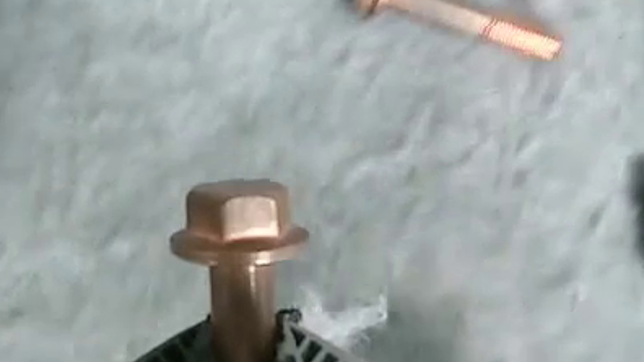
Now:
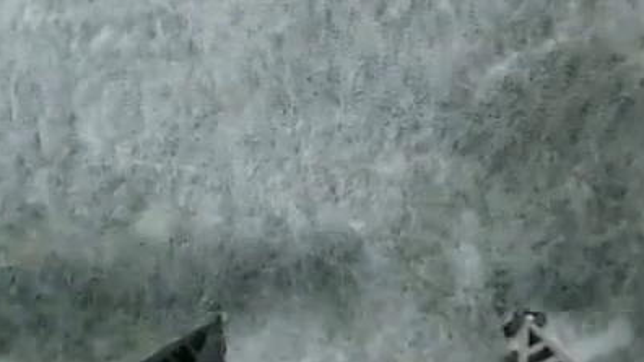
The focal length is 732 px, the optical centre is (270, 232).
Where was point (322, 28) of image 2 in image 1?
[250, 122]
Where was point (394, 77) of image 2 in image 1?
[293, 163]
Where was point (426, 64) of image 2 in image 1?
[315, 157]
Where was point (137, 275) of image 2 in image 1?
[106, 276]
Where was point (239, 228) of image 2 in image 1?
hidden
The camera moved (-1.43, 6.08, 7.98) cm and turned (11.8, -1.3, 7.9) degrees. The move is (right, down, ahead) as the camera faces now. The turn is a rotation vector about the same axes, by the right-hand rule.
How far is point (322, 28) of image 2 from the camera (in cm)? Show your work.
Same point in image 1: (250, 122)
Lens distortion: small
Corrected for the turn = (250, 122) rotated by (-11.8, 1.3, -7.9) degrees = (262, 276)
Shift in y = 276 − 28 = 248 px
Pixels from centre = 276 − 232 = 44 px
Depth = (focal length × move down − pixels from centre × move ahead) / shift = (732 × 6.08 − 44 × 7.98) / 248 = (4450.56 − 351.12) / 248 = 4099.44 / 248 = 16.5 cm
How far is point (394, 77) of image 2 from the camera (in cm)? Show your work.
Same point in image 1: (293, 163)
Lens distortion: small
Corrected for the turn = (293, 163) rotated by (-11.8, 1.3, -7.9) degrees = (310, 310)
Shift in y = 310 − 77 = 233 px
Pixels from centre = 310 − 232 = 78 px
Depth = (focal length × move down − pixels from centre × move ahead) / shift = (732 × 6.08 − 78 × 7.98) / 233 = (4450.56 − 622.44) / 233 = 3828.12 / 233 = 16.4 cm
